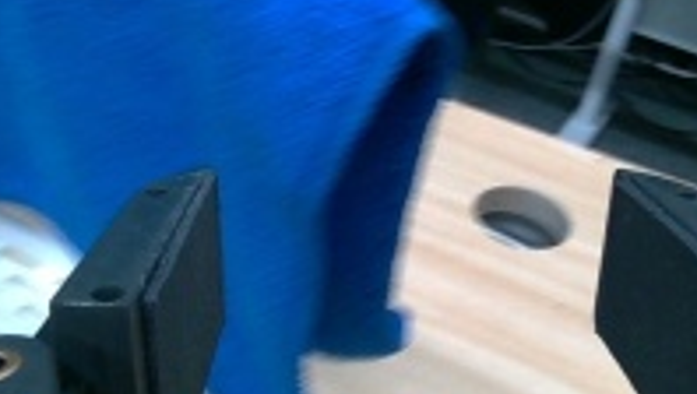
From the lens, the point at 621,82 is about 74.3 inches away.
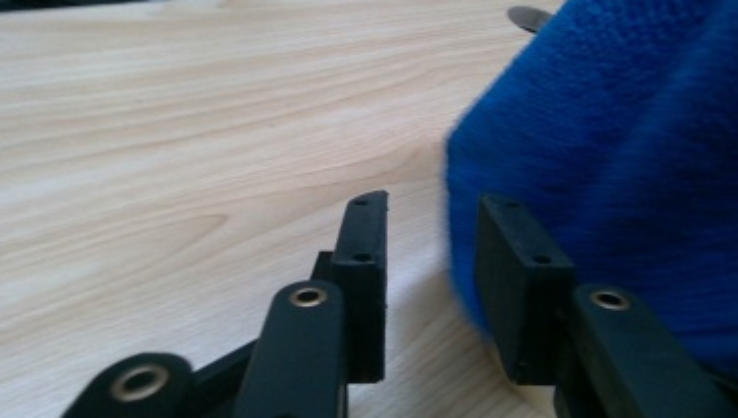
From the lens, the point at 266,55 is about 9.7 inches away.
